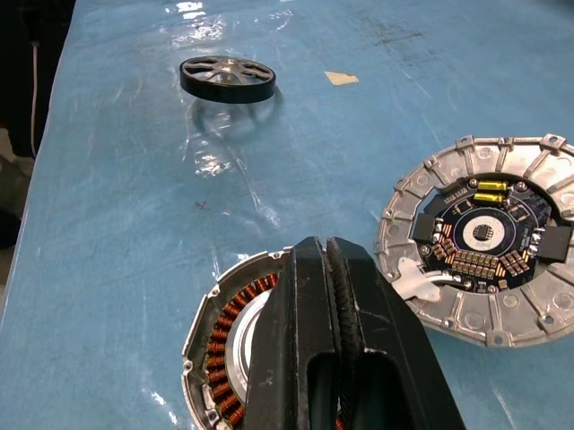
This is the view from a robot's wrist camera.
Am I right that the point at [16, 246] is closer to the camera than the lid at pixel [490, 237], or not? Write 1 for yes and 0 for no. 0
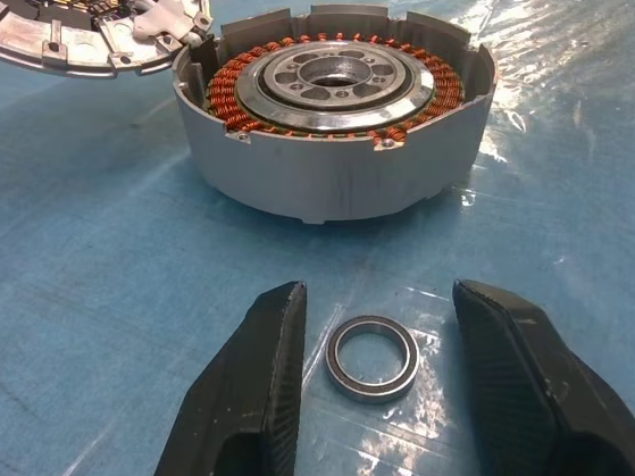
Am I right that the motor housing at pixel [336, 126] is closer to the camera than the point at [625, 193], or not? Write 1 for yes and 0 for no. 1
